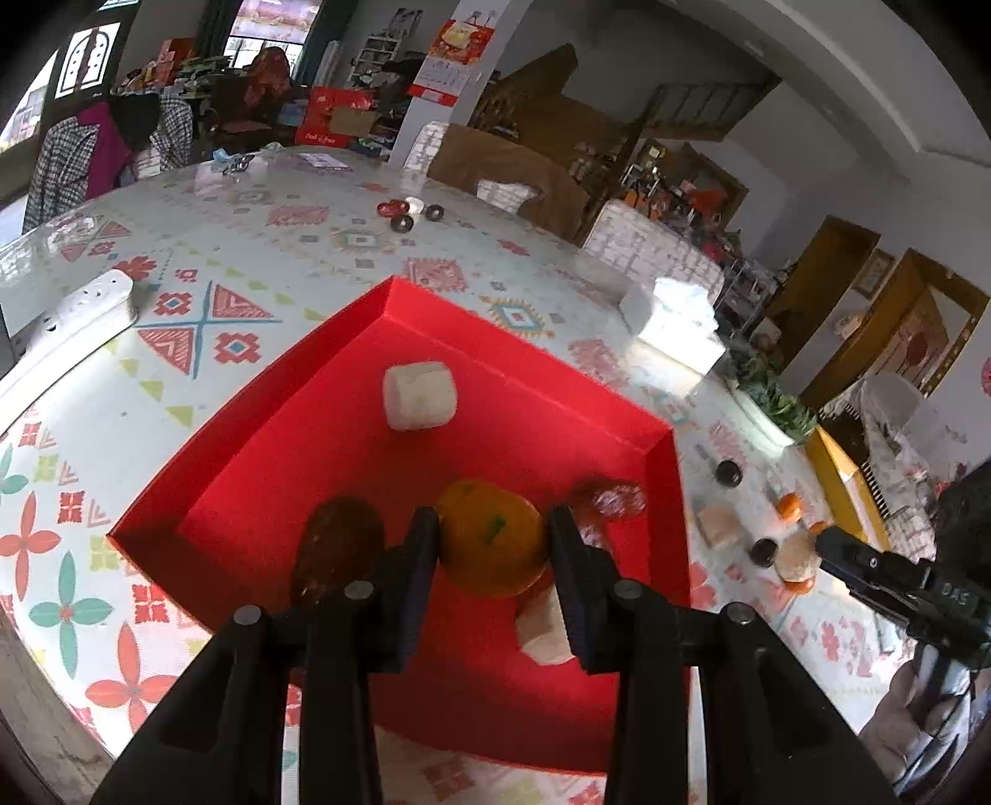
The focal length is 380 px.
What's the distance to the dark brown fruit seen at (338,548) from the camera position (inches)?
4.7 inches
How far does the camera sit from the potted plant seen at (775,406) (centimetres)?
46.0 centimetres
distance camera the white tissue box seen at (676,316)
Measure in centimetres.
43.0 centimetres
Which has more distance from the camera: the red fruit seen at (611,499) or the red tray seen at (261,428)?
the red fruit
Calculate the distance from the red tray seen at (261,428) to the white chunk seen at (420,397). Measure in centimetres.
8.3 centimetres
